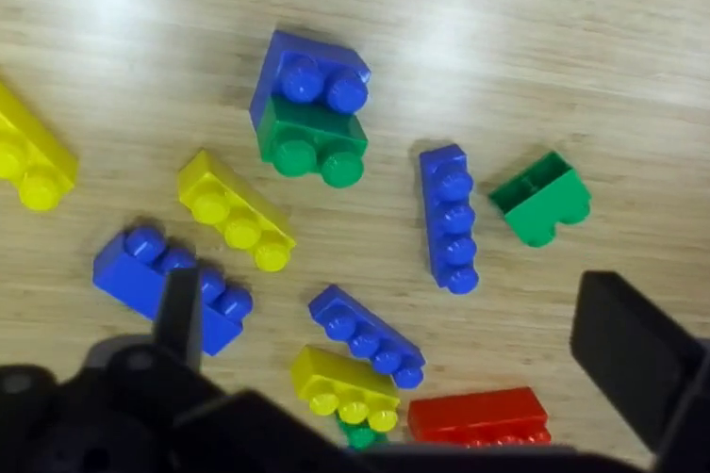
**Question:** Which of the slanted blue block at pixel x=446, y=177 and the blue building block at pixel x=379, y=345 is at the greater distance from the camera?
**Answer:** blue building block

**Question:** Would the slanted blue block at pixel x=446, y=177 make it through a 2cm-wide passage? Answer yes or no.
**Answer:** no

